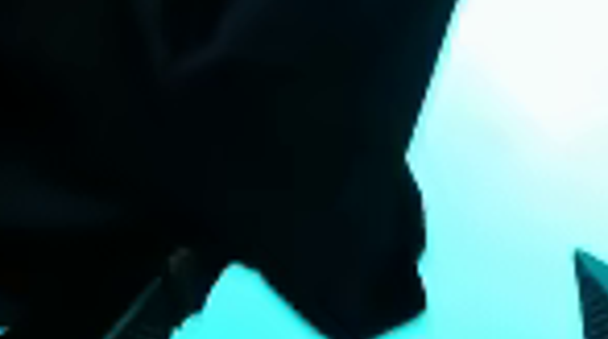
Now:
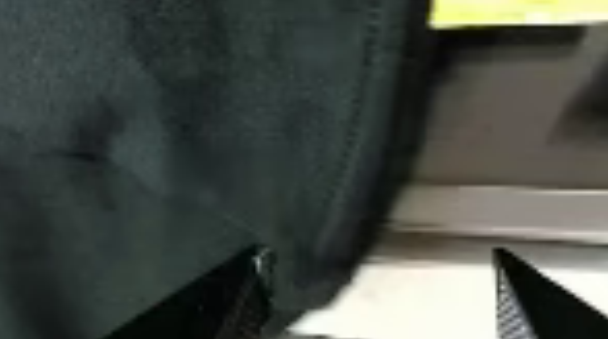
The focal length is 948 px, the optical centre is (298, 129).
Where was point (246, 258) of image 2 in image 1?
on the gripper
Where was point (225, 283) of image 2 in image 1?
on the gripper
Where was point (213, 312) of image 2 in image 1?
on the gripper
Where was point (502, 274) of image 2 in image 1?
on the gripper
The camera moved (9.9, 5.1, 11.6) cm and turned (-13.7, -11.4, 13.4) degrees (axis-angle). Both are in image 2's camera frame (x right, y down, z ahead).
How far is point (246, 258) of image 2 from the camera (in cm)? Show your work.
In image 1: it moves with the camera, so can't triangulate
Depth by eye: about 15.8 cm
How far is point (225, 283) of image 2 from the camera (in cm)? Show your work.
In image 1: it moves with the camera, so can't triangulate
Depth by eye: about 14.6 cm
